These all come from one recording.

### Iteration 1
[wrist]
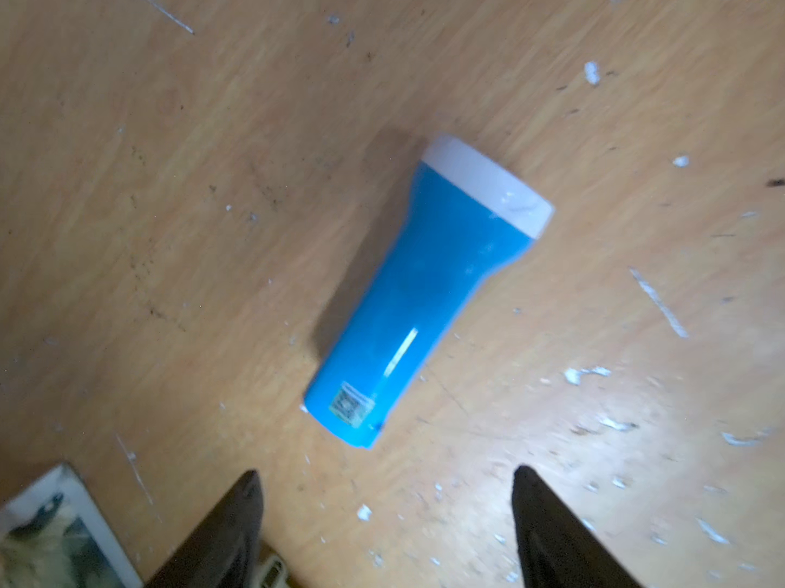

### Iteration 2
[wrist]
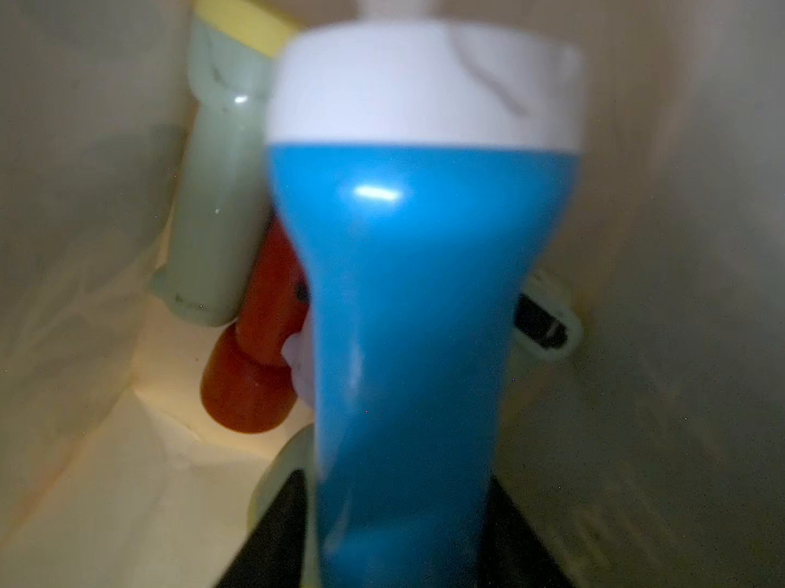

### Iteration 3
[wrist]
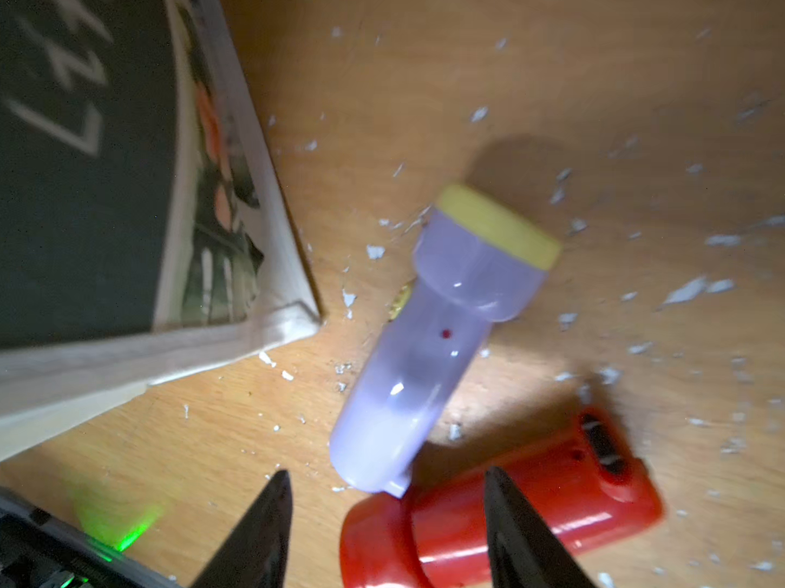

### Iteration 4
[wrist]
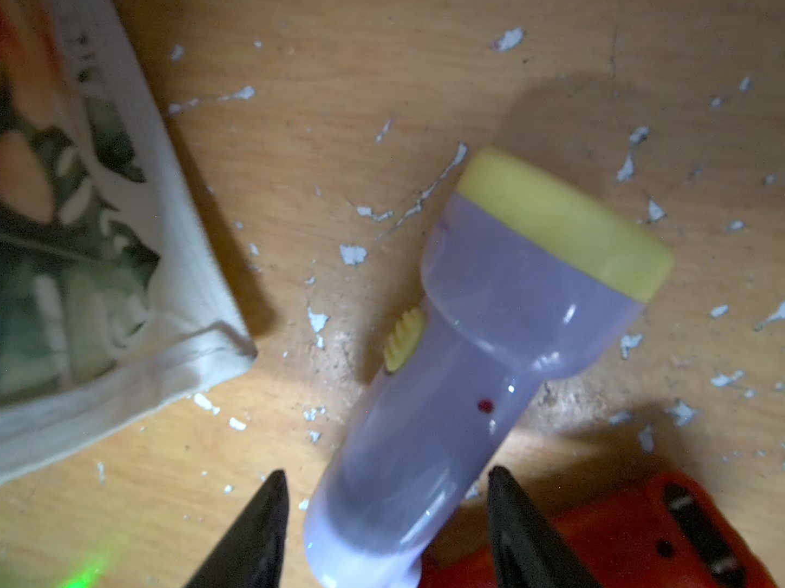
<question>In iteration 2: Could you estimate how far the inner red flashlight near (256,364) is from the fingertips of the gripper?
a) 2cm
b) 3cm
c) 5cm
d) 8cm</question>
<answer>d) 8cm</answer>
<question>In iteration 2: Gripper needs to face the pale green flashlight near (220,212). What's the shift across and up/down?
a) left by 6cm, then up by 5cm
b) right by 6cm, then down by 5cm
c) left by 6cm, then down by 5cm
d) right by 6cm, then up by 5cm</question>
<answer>a) left by 6cm, then up by 5cm</answer>
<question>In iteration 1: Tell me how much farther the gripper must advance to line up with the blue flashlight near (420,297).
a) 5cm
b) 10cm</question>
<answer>a) 5cm</answer>
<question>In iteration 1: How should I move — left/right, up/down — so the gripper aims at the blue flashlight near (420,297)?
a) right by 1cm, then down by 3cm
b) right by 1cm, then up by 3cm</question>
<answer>b) right by 1cm, then up by 3cm</answer>
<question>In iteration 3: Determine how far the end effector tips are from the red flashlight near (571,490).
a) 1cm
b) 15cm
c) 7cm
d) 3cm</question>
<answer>c) 7cm</answer>
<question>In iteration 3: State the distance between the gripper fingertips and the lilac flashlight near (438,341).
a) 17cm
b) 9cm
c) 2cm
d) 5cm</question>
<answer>d) 5cm</answer>
